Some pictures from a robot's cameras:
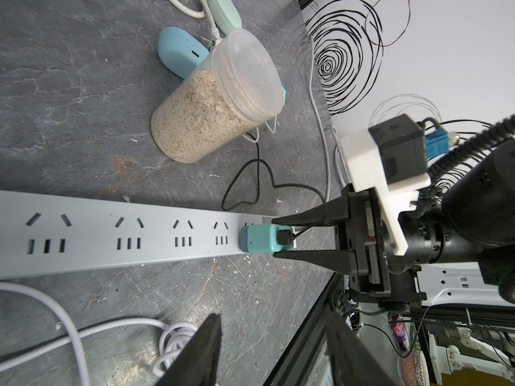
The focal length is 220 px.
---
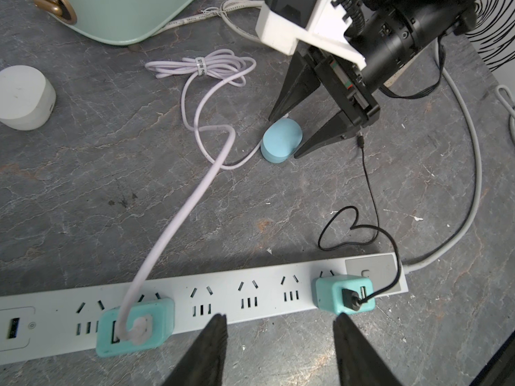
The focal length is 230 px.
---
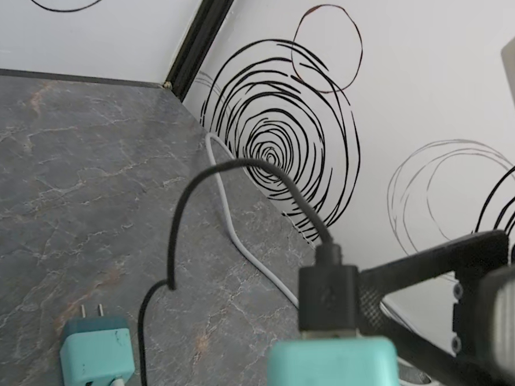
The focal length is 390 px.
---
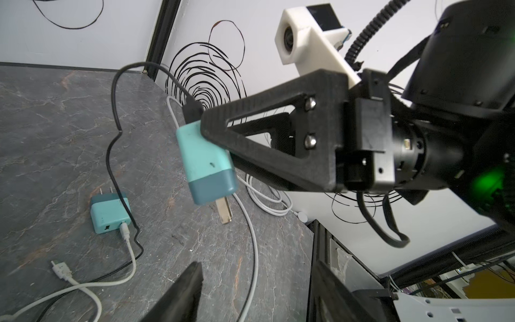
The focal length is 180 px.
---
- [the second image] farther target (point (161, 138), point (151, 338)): Point (161, 138).
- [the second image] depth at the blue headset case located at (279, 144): 0.286 m.
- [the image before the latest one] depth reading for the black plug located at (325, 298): 0.086 m.
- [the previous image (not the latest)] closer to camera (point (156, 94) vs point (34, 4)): Point (34, 4).
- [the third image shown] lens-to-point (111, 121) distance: 0.553 m.
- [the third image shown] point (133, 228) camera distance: 0.439 m.
